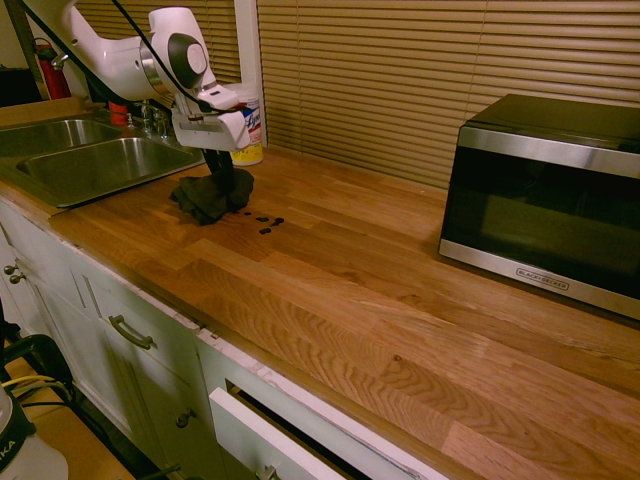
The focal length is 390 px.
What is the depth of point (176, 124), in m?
0.83
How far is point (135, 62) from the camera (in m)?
0.62
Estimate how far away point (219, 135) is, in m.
0.76
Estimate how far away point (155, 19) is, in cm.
65.3
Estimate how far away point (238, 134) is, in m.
0.74
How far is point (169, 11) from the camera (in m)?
0.66
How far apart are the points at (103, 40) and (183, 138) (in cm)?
24.6
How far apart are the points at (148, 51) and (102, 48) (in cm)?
7.6
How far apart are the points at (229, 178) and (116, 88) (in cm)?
27.2
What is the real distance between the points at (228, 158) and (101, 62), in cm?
27.9
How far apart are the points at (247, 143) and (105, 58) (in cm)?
26.2
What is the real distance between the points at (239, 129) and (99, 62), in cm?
24.1
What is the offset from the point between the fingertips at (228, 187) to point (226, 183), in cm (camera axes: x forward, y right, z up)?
-2.5, 0.2, 0.5
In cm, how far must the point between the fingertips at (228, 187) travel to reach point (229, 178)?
3.2
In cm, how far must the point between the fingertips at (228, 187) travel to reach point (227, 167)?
5.6
